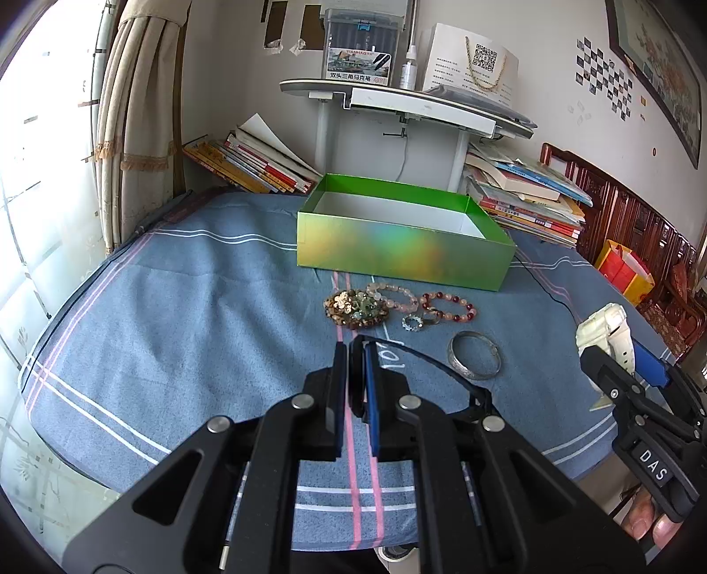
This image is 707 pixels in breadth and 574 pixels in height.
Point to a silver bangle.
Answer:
(475,361)

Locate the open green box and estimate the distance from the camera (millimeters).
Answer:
(407,251), 314 millimeters

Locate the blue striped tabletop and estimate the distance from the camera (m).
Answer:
[176,309], 0.247 m

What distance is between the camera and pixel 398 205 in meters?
0.478

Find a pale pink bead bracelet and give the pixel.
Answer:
(393, 296)

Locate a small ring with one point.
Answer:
[413, 322]

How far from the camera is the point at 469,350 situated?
24.9 cm

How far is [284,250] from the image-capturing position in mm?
366

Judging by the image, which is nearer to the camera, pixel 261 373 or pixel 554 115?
pixel 261 373

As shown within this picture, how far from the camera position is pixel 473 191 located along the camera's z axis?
1.938 ft

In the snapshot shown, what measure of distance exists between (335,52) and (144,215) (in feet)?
1.546

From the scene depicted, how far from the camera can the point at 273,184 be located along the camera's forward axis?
1.741 ft

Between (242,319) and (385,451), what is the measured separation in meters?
0.222

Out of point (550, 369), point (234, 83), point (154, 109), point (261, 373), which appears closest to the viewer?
point (261, 373)

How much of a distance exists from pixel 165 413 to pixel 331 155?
0.660 metres

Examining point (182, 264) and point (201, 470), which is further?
point (182, 264)

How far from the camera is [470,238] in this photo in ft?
0.973

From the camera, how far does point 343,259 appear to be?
0.327 m

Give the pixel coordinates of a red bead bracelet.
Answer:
(449, 304)

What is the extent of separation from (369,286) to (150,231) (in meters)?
0.393

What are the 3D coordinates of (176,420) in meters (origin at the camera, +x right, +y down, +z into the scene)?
(-0.133, 0.106, 0.153)

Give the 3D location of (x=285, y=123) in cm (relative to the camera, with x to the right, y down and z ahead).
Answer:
(-17.0, -39.5, 59.0)

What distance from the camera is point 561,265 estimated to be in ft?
1.420
